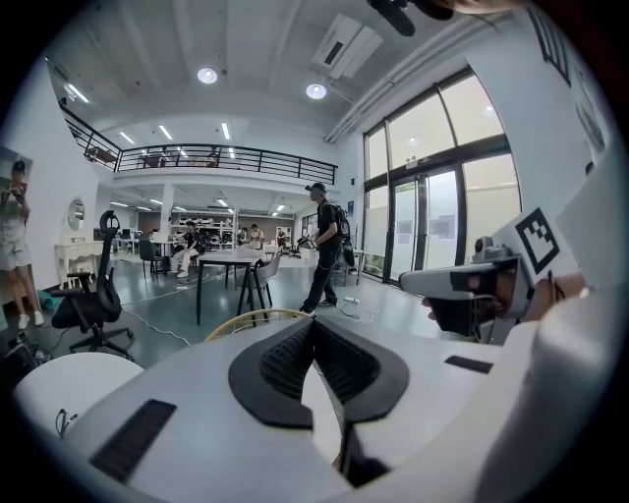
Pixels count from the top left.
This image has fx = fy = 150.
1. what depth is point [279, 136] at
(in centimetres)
409.2
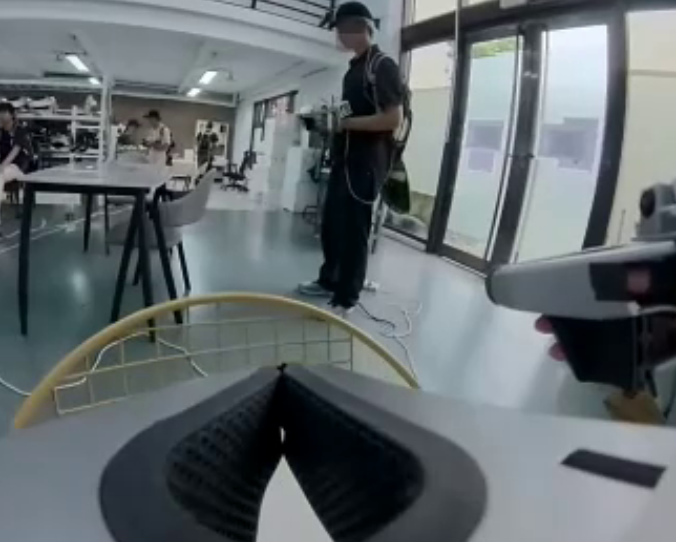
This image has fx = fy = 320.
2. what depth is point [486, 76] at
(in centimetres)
272.7
